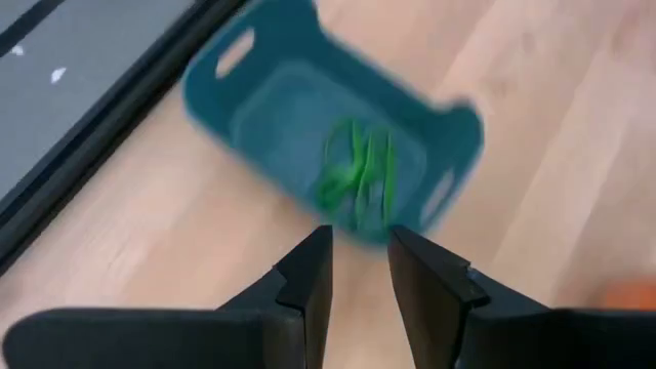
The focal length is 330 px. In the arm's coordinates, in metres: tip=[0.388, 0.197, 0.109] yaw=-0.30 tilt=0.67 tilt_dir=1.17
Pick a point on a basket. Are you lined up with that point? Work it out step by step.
Basket: at (246, 92)
Spot straight below the gripper: (334, 269)
Error right in the picture: about -0.061 m
Error up in the picture: about 0.112 m
Picture right, in the arm's axes = (cos(yaw), sin(yaw)) = (cos(-0.30), sin(-0.30)) = (0.955, -0.296)
Picture up, in the arm's axes = (-sin(yaw), cos(yaw)) = (0.296, 0.955)
Move = error right * picture right + error up * picture up = -0.061 * (0.955, -0.296) + 0.112 * (0.296, 0.955) = (-0.025, 0.125) m
Goal = tip + move = (0.388, 0.197) + (-0.025, 0.125) = (0.363, 0.322) m
Distance to move = sqrt((-0.025)^2 + 0.125^2) = 0.127 m
Lined up (within 0.02 m)? 0.127 >= 0.02, so no
